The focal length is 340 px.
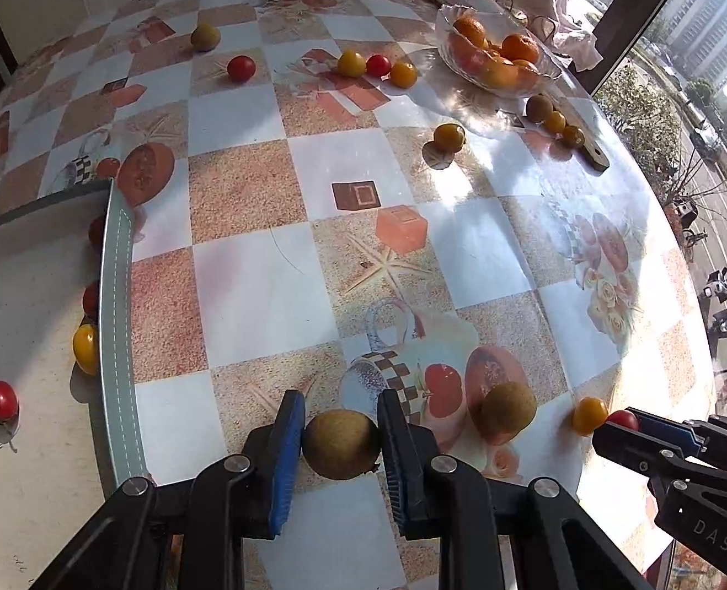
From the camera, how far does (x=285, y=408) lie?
10.5 cm

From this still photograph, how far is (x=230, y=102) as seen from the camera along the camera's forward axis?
20.2 cm

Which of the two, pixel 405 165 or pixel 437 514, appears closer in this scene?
pixel 437 514

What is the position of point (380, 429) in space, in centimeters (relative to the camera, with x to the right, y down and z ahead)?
(0.6, 4.4, 10.6)

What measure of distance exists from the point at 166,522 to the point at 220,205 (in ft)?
0.521

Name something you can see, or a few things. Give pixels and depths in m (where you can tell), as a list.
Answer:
- brown longan (341, 445): 0.101 m
- white tray (24, 288)
- counter (256, 288): 0.161 m
- yellow cherry tomato (589, 416): 0.154 m

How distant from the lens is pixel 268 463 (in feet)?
0.252

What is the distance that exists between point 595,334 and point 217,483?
9.11 inches

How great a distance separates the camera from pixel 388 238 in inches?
7.24

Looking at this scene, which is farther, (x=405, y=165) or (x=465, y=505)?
(x=405, y=165)

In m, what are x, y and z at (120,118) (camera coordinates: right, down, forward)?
(-0.181, -0.139, 0.185)

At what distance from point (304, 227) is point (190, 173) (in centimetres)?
8.1

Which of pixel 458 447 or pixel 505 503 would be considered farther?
pixel 458 447

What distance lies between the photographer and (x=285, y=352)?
0.153 meters

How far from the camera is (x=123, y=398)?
0.115 meters

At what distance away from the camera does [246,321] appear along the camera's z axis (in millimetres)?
155

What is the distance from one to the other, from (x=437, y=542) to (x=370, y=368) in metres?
0.098

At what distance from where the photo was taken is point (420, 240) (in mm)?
187
